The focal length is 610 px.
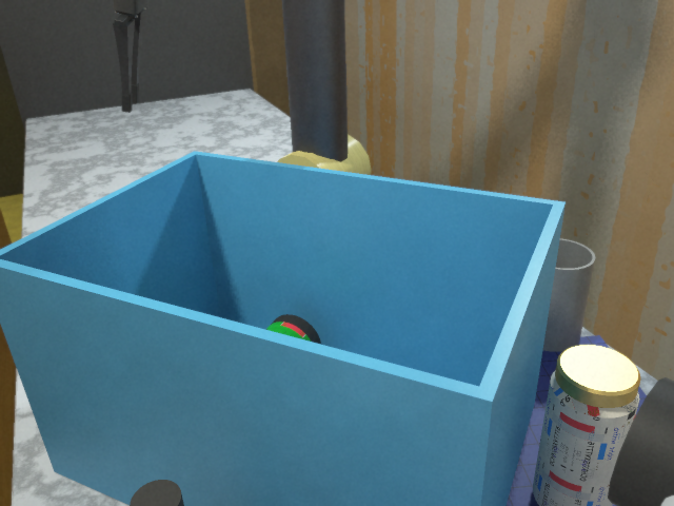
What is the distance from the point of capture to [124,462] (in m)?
0.491

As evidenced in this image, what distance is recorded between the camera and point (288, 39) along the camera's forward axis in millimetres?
584

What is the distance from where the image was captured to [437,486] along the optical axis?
0.346 meters

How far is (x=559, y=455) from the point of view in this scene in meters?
0.460

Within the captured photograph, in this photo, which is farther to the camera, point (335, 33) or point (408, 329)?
point (408, 329)

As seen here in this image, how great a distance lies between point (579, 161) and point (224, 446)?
2.765 feet

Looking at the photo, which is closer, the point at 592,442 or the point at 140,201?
the point at 592,442

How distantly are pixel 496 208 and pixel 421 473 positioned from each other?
25.8 centimetres

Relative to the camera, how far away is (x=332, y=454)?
374mm

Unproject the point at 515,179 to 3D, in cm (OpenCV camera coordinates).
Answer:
(35.3, -14.5, 121.1)

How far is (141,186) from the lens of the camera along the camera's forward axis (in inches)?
22.88

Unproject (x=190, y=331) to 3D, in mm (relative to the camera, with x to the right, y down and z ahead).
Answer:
(-91, 49, 380)

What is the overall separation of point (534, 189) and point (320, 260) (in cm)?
67.1

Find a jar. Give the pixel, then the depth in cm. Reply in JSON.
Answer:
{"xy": [585, 426], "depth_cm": 43.4}

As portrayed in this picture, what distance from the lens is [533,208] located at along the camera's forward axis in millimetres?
511

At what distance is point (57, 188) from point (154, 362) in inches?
35.24

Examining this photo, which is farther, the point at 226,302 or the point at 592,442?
the point at 226,302

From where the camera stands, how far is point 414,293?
1.979 ft
